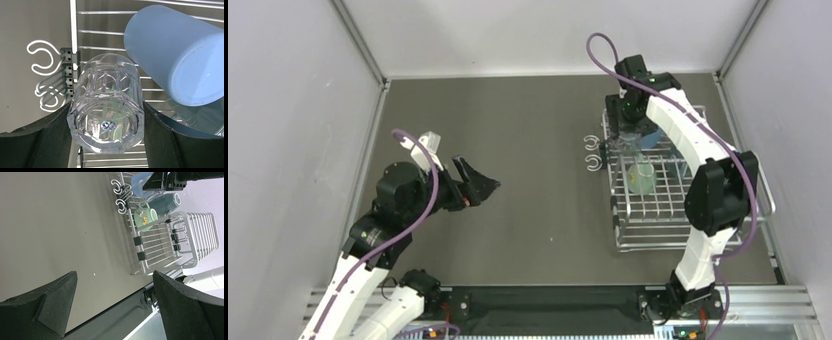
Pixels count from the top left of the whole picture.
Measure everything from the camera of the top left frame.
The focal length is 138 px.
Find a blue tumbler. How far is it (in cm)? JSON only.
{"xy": [175, 56], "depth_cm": 9.6}
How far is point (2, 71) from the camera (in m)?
0.256
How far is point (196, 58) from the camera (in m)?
0.092
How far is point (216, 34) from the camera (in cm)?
8.7
